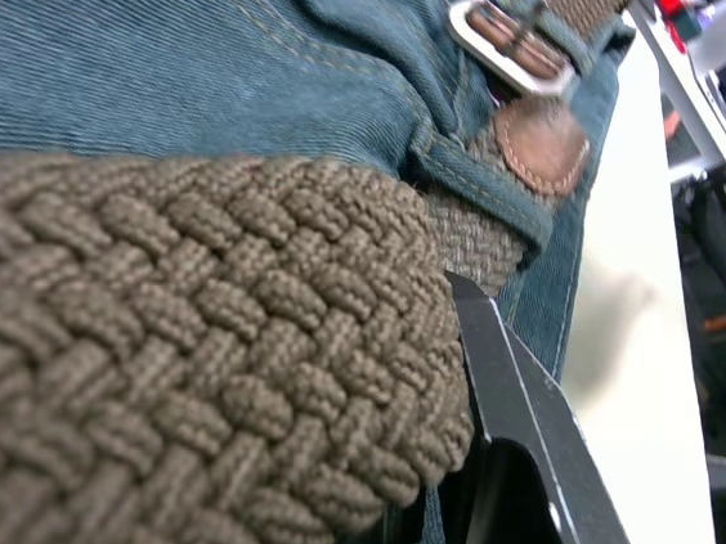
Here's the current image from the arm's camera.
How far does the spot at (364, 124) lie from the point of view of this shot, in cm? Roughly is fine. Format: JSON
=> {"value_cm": 11}
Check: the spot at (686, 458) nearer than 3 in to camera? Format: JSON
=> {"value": false}
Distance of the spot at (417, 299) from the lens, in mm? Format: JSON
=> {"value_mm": 60}
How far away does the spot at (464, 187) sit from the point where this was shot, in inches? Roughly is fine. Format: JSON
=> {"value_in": 5}
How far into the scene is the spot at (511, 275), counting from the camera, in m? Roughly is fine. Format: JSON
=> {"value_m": 0.14}
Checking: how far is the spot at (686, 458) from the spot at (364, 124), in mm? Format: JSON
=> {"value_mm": 170}
